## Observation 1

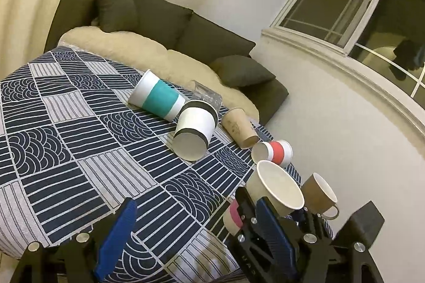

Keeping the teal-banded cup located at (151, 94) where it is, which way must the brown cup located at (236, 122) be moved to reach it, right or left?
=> Left
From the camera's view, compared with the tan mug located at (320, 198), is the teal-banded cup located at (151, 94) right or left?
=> Left
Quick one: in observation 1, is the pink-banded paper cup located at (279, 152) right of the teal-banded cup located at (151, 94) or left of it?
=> Right
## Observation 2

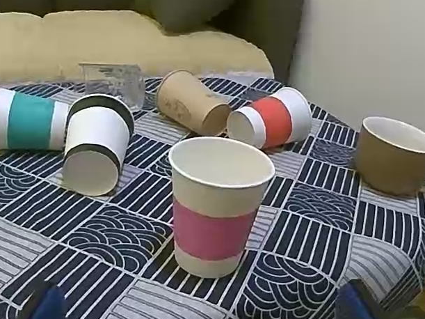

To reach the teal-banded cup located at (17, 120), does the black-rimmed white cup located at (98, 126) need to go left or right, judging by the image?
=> Left
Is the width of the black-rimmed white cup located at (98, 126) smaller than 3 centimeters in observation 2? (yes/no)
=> No
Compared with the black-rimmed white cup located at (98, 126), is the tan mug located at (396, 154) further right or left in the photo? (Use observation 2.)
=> Right
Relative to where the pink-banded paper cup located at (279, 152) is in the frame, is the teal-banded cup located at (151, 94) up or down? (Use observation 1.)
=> Up
